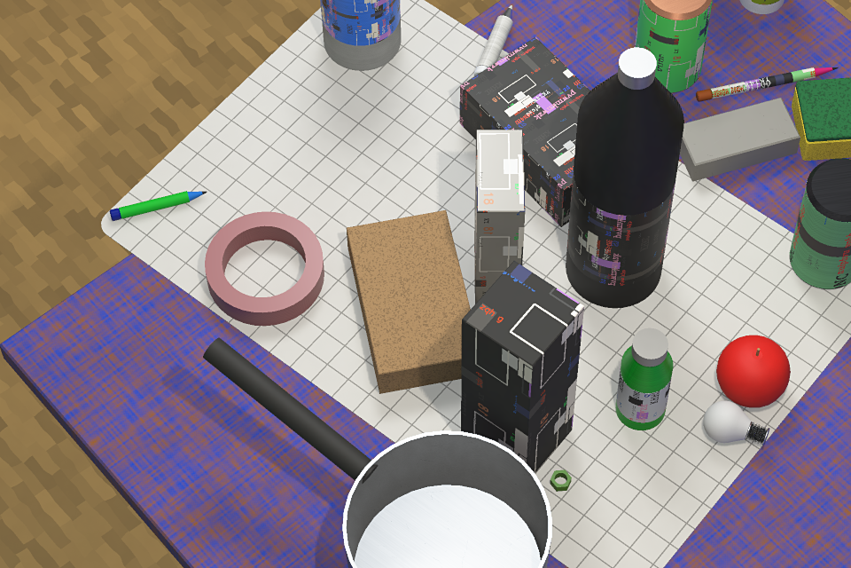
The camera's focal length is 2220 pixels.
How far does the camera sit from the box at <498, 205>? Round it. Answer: around 1.9 meters
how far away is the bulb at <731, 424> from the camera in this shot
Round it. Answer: around 1.9 meters
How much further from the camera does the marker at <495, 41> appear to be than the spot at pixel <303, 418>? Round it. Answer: around 0.3 meters
